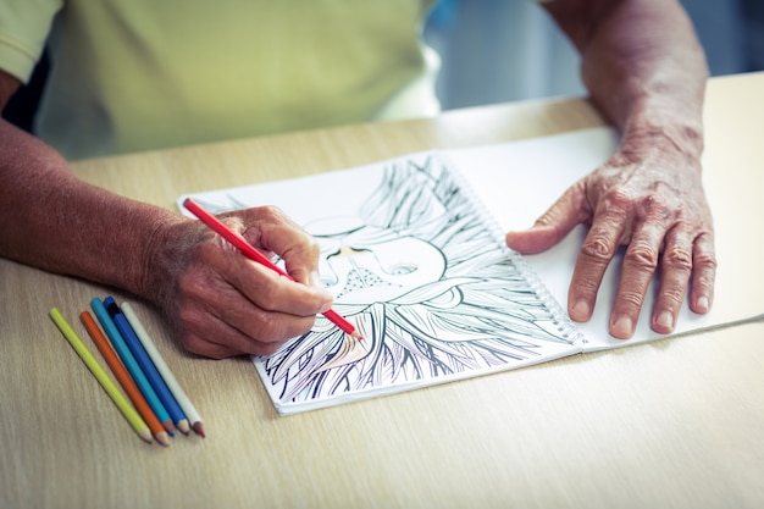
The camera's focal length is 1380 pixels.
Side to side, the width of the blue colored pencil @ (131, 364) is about 0.8 cm.
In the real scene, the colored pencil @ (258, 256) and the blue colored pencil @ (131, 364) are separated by 12.0 cm, point to point.
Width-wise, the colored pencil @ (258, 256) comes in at 0.7 cm.
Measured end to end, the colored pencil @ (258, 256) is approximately 16.2 cm.
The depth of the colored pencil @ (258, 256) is 99.2 cm.
